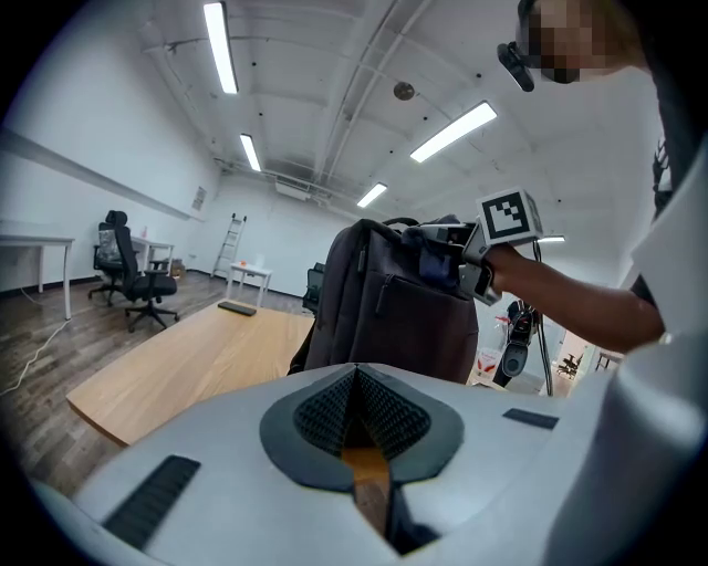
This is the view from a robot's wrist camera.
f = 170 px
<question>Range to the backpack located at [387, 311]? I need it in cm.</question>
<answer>20.6 centimetres</answer>
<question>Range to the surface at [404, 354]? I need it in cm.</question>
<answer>20.9 centimetres</answer>
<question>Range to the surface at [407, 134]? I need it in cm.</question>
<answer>227.8 centimetres</answer>
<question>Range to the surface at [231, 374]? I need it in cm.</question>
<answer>31.0 centimetres</answer>
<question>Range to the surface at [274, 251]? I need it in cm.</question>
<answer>444.4 centimetres</answer>
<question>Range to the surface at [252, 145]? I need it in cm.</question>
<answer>218.8 centimetres</answer>
